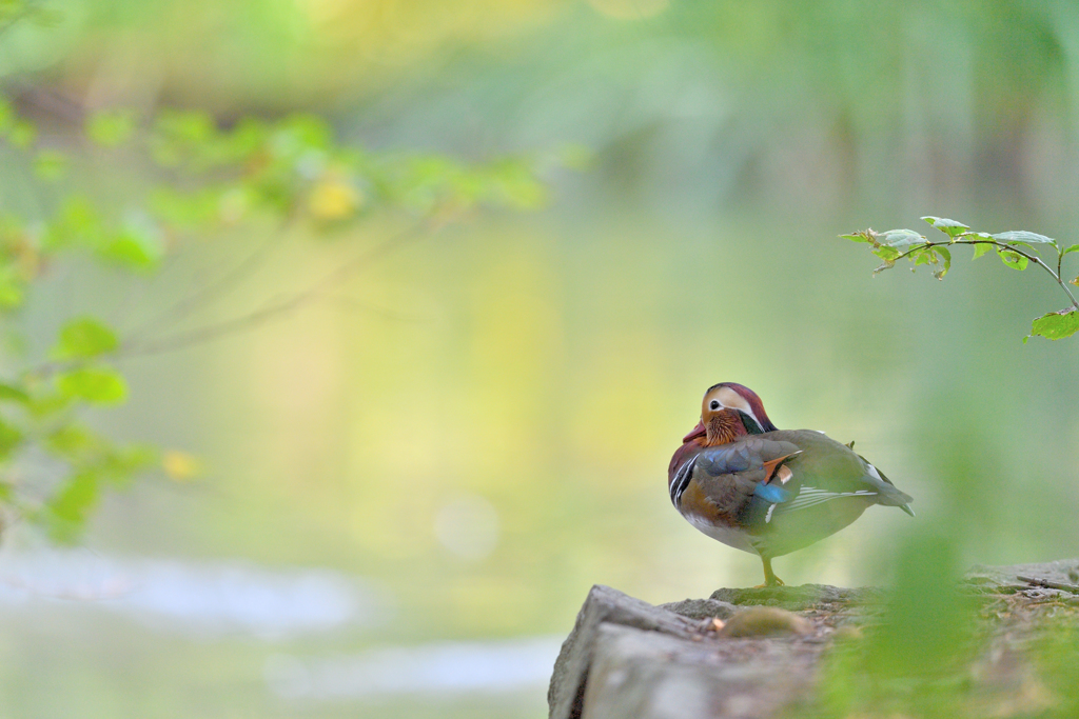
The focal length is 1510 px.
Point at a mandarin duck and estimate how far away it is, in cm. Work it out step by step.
Location: (768, 479)
Endpoints: (675, 453), (913, 515)
Span in the image = √((913 − 675)² + (515 − 453)²) = 246 px
True span ≈ 32.0 cm
Distance = focal length × true span / span in the image = 1510 × 32.0 / 246 = 196.4 cm
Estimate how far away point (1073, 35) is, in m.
1.593
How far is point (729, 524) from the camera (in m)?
1.984
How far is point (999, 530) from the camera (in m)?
1.170
